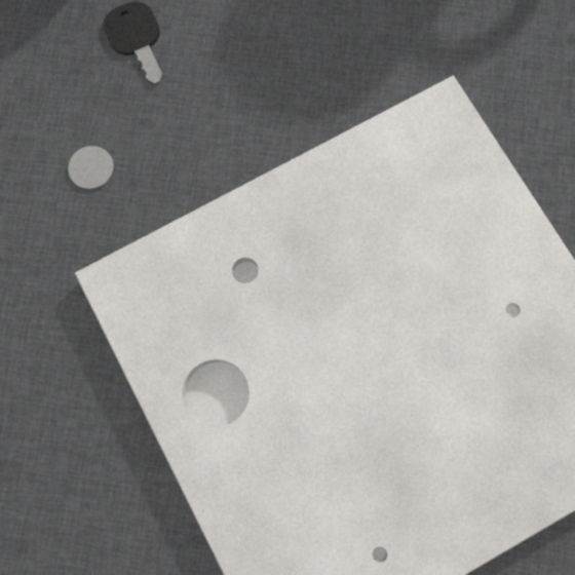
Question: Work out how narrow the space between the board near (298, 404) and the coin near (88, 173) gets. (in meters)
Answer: 0.036

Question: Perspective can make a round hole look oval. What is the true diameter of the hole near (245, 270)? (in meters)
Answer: 0.012

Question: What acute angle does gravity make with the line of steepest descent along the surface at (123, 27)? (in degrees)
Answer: 90

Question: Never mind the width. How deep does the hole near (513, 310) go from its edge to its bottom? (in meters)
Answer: 0.003

